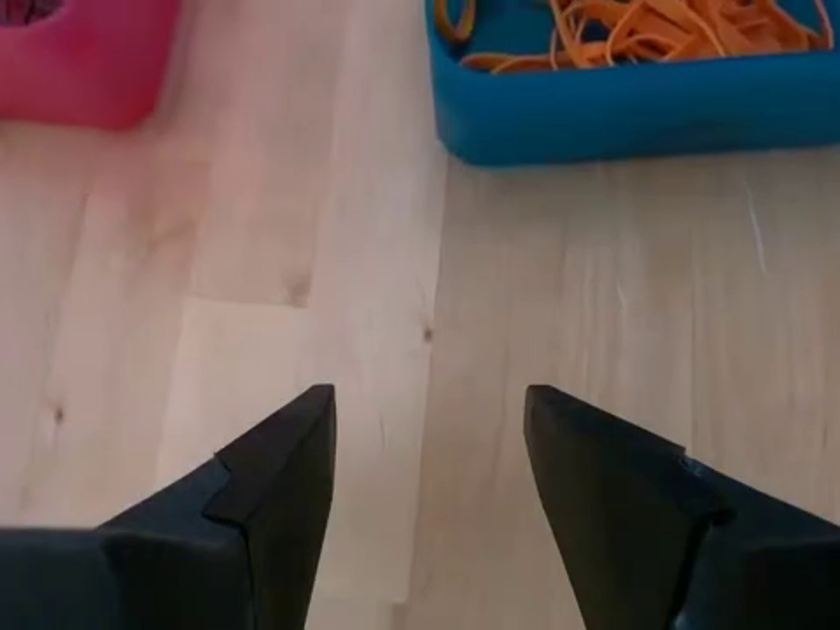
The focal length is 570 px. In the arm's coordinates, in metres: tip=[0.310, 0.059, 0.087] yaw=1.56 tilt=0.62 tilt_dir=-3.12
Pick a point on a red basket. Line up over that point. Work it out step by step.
Red basket: at (30, 60)
Spot straight below the gripper: (419, 446)
Gap right in the picture ≈ -0.122 m
Gap up in the picture ≈ 0.118 m
Picture right, in the arm's axes = (cos(yaw), sin(yaw)) = (cos(1.56), sin(1.56)) = (0.011, 1.000)
Picture up, in the arm's axes = (-sin(yaw), cos(yaw)) = (-1.000, 0.011)
Move = gap right · picture right + gap up · picture up = -0.122 · (0.011, 1.000) + 0.118 · (-1.000, 0.011) = (-0.119, -0.121) m
Target = tip + move = (0.310, 0.059) + (-0.119, -0.121) = (0.191, -0.062) m
Distance to move = √((-0.119)² + (-0.121)²) = 0.170 m
Lined up before moving (within 0.02 m)? 0.170 ≥ 0.02, so no
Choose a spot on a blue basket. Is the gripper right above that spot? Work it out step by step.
Blue basket: at (807, 98)
Spot straight below the gripper: (419, 446)
Gap right in the picture ≈ 0.123 m
Gap up in the picture ≈ 0.103 m
Picture right, in the arm's axes = (cos(yaw), sin(yaw)) = (cos(1.56), sin(1.56)) = (0.011, 1.000)
Picture up, in the arm's axes = (-sin(yaw), cos(yaw)) = (-1.000, 0.011)
Move = gap right · picture right + gap up · picture up = 0.123 · (0.011, 1.000) + 0.103 · (-1.000, 0.011) = (-0.102, 0.124) m
Target = tip + move = (0.310, 0.059) + (-0.102, 0.124) = (0.208, 0.183) m
Distance to move = √((-0.102)² + 0.124²) = 0.161 m
Lined up (within 0.02 m)? 0.161 ≥ 0.02, so no
